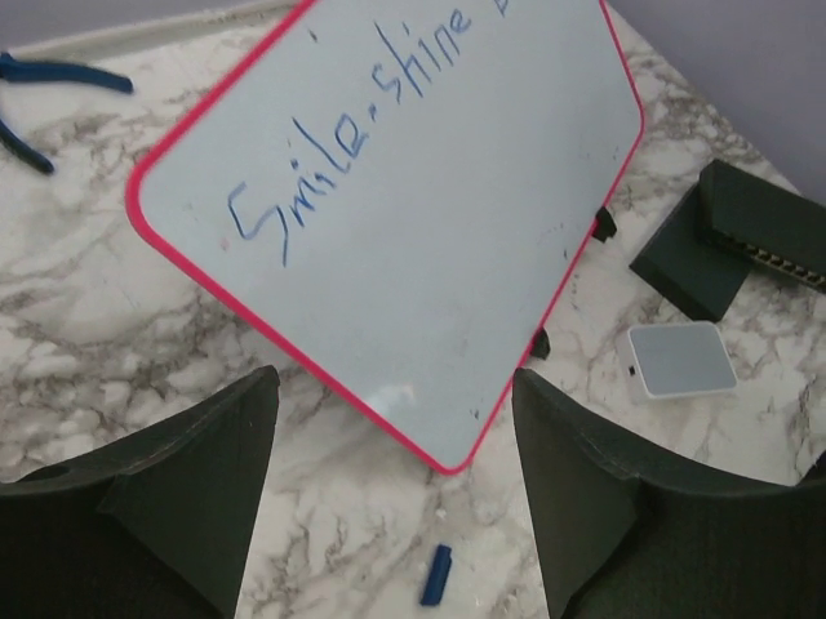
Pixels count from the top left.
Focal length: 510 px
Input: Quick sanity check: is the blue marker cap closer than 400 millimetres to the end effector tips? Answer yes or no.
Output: yes
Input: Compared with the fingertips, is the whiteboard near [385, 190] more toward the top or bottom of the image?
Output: The whiteboard near [385, 190] is nearer the top of the image than the fingertips.
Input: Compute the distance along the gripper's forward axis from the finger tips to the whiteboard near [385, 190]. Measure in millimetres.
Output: Estimated 181 millimetres.
